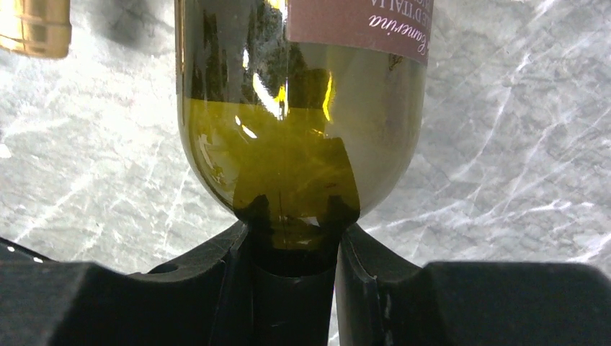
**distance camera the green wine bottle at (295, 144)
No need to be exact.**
7 cm.

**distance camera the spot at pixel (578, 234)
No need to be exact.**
22 cm.

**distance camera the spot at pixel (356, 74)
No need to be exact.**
7 cm.

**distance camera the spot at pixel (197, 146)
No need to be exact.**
8 cm.

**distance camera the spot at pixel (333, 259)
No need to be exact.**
10 cm.

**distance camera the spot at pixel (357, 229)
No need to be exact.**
11 cm.

